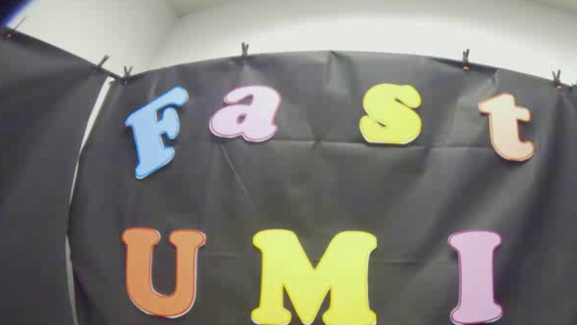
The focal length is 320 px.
Is the point at (309, 143) nearer to the point the photo was taken from than the point at (287, 258)? Nope
Farther one, the point at (329, 175) or the point at (316, 62)? The point at (316, 62), by depth.
What's the depth of the point at (297, 192) in this frame (cm)? Roughly is fine. Close to 94 cm.
Is the gap between the camera and the point at (446, 19) smaller than 90 cm? Nope
What is the distance between the camera and the point at (397, 64) (cm)? Roughly is fine. About 106 cm from the camera.
Work out how far the point at (297, 192) is from the point at (397, 64). (in cm) Roughly is fine. ~64 cm
how far the point at (329, 175) from the point at (287, 258)
(in cm) Roughly is fine. It comes to 31 cm.
